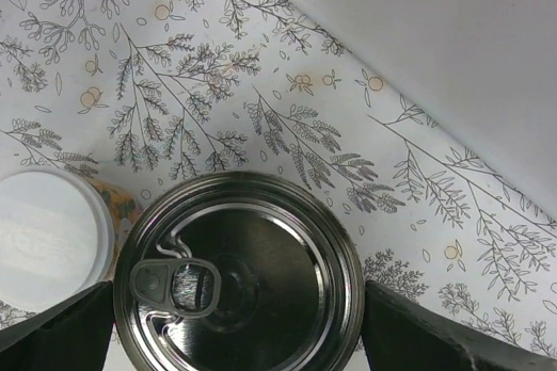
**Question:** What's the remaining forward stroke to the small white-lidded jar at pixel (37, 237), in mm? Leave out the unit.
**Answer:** 36

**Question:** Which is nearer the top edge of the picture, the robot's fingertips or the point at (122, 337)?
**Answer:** the robot's fingertips

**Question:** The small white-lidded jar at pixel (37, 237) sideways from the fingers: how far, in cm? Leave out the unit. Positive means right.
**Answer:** -8.8

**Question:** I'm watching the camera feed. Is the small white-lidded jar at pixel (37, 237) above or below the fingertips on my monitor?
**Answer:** above

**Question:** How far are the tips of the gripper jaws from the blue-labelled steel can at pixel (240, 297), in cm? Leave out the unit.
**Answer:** 0.7

